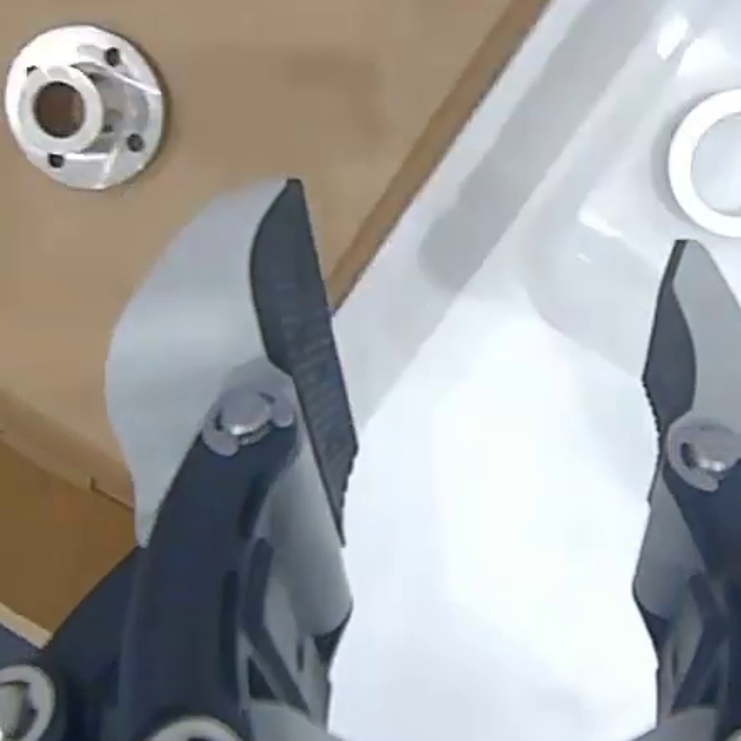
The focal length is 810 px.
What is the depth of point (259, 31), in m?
0.28
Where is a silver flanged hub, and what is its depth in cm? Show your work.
Position in the image: (88, 103)
Endpoints: (85, 25), (85, 188)
Size in the image = 188 - 25 = 163 px
Real size ~ 5.6 cm
Distance from the camera = focal length * real size / size in the image = 810 * 5.6 / 163 = 27.8 cm
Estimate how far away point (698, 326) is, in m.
0.11
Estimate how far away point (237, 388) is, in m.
0.10
